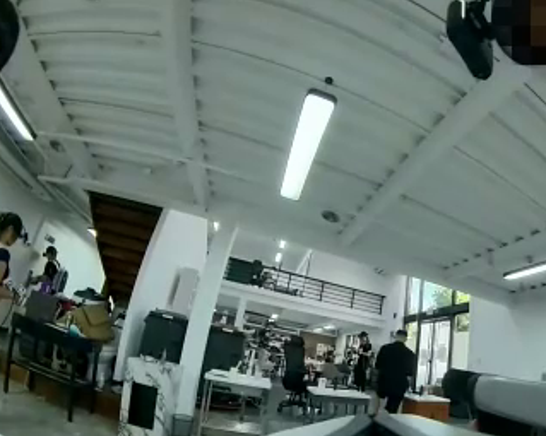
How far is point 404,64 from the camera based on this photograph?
4.916ft

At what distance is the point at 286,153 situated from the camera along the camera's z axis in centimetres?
264.7

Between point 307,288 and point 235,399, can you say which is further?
point 307,288

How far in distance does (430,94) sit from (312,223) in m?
2.382

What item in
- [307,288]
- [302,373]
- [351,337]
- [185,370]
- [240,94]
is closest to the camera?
[240,94]

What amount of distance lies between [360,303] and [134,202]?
436.0 cm

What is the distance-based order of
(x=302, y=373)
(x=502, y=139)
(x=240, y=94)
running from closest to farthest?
(x=502, y=139)
(x=240, y=94)
(x=302, y=373)

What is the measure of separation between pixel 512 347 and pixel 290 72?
216.84 inches

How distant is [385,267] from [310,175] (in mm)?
1875

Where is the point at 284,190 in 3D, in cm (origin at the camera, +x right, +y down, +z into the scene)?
(10.9, -26.0, 254.9)

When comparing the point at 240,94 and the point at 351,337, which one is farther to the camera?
the point at 351,337

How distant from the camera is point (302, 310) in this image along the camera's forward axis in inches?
189.52

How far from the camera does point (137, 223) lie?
4262mm

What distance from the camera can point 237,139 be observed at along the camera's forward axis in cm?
268.9

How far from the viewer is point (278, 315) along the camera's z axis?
17.148 ft

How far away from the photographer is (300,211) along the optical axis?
351.0 centimetres

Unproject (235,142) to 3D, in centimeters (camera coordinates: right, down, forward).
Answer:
(-38.4, -74.6, 274.0)

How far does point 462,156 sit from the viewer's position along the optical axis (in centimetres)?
184.7

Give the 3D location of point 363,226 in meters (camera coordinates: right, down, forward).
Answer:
(1.055, 0.072, 2.967)

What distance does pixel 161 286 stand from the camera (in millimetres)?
3832

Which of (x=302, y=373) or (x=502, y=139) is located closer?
(x=502, y=139)

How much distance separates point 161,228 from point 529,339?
6347 millimetres

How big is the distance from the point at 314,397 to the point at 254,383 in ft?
2.389
